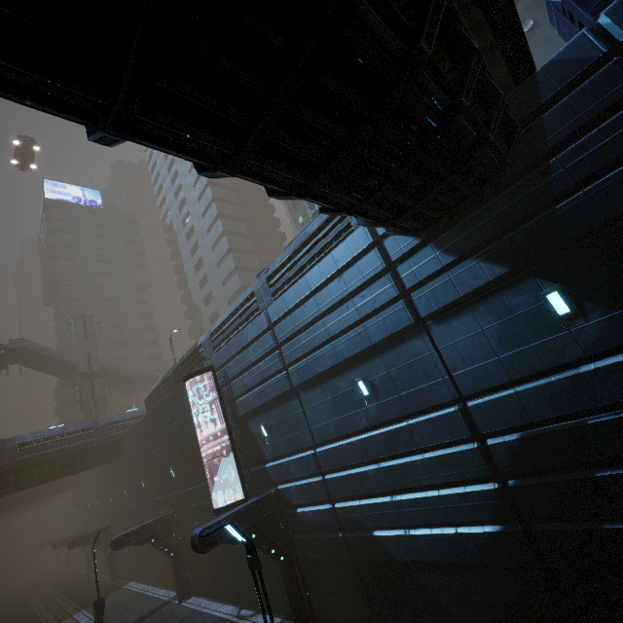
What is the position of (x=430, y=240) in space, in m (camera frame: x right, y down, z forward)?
(3.30, -1.95, 8.62)

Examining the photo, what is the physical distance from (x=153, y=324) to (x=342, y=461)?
6138 centimetres

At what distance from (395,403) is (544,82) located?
28.0 ft

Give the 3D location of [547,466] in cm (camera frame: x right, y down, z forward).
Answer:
(509, 335, 671)

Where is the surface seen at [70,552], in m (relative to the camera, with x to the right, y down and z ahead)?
(-38.16, 38.16, 49.34)

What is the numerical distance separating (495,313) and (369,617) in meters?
10.7

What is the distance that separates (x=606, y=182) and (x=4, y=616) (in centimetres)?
5902

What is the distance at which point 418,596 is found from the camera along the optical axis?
356 inches

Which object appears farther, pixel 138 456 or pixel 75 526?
pixel 75 526

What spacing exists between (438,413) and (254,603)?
14.2m

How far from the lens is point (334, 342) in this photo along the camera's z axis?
35.6 ft

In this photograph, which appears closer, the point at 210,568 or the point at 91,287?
the point at 210,568

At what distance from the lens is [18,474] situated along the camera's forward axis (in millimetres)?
24062

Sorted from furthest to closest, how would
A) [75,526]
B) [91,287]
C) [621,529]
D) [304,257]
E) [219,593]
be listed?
[91,287] > [75,526] > [219,593] > [304,257] > [621,529]

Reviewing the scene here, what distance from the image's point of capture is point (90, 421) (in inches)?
1106

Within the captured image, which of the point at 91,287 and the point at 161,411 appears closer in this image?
the point at 161,411

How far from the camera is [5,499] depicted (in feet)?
118

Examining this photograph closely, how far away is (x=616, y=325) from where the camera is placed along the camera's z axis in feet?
20.0

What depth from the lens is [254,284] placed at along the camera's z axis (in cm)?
1536

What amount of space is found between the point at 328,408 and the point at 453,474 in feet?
14.8

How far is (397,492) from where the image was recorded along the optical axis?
9.46m

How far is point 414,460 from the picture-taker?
8.84 meters

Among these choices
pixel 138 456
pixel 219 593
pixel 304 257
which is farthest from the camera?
pixel 138 456
